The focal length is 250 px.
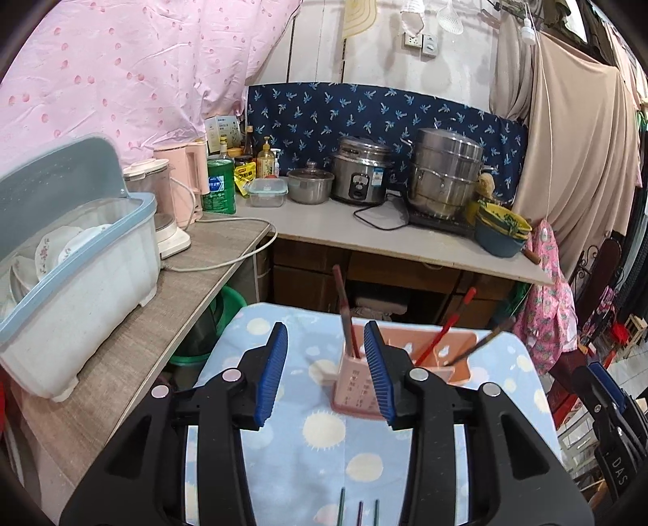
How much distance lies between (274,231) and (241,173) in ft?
1.307

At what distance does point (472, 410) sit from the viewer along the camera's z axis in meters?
0.060

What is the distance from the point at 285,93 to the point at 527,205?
1319 mm

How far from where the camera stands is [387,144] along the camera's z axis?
3.501 ft

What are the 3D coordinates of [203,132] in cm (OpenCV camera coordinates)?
(-53.1, -56.9, 88.6)

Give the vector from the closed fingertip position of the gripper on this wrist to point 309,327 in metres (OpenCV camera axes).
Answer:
(-0.031, 0.093, 0.352)

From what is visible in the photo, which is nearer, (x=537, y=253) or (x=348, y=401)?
(x=348, y=401)

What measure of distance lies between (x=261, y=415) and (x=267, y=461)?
29.5 cm

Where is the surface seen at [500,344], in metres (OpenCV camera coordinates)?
(0.410, 0.190, 0.452)

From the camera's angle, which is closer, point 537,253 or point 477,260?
point 477,260

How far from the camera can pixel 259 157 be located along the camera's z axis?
1025 mm

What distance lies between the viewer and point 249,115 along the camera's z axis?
109.6 cm

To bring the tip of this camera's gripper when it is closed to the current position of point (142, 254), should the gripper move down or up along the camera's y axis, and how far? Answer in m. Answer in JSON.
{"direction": "up", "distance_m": 0.048}

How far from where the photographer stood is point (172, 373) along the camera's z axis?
53.1cm

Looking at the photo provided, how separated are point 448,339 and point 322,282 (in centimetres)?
66.2

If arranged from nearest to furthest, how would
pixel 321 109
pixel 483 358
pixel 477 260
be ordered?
1. pixel 483 358
2. pixel 477 260
3. pixel 321 109

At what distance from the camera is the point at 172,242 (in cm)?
53.2

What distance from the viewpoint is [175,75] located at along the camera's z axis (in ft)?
1.732

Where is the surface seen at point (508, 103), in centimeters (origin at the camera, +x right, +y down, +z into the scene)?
(93.3, -80.8, 80.2)

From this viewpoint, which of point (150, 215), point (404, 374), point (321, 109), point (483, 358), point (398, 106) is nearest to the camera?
point (404, 374)

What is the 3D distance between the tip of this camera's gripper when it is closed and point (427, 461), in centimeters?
9.4

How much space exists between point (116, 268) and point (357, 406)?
410 millimetres

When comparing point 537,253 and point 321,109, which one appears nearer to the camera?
point 537,253

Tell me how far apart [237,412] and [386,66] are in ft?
4.574

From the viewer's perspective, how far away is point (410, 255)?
2.310 feet

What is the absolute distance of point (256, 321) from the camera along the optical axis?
1.587ft

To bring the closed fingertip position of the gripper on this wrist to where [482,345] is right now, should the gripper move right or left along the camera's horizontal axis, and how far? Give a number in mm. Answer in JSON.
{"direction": "right", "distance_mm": 173}
